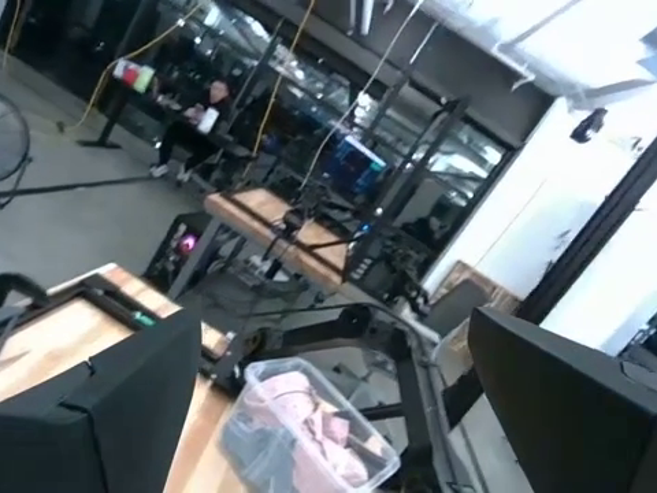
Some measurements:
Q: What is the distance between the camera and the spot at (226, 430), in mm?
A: Around 724 mm.
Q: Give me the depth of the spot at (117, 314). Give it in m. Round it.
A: Around 0.85 m.
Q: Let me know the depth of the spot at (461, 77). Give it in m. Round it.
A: Around 4.74 m.
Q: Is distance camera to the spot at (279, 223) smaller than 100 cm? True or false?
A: False.
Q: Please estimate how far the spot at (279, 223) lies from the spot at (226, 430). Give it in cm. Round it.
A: Around 176 cm.
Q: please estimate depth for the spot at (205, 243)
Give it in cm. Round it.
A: Around 226 cm.
